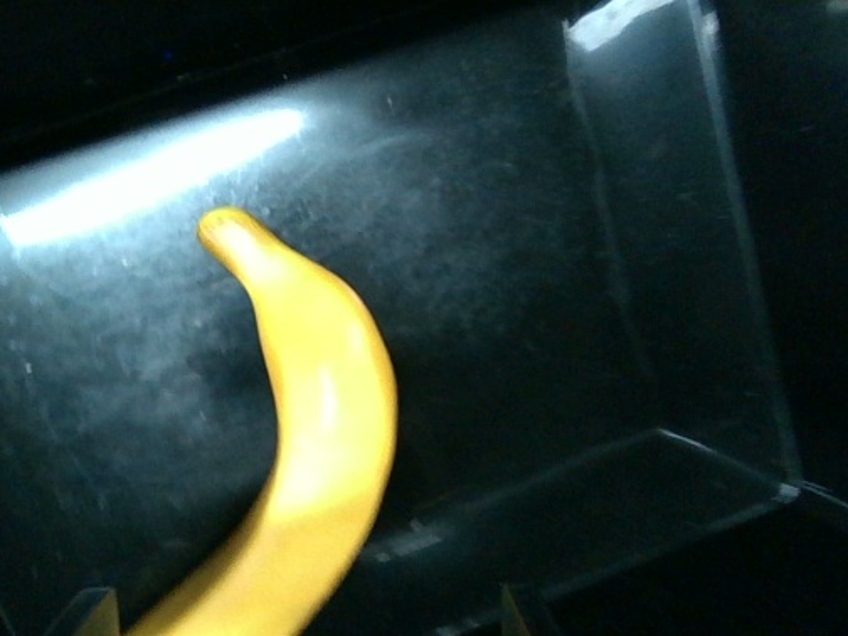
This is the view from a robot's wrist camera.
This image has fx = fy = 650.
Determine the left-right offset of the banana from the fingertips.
left 30 millimetres
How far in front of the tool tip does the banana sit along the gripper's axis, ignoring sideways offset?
33 millimetres
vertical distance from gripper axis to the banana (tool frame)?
down 24 millimetres
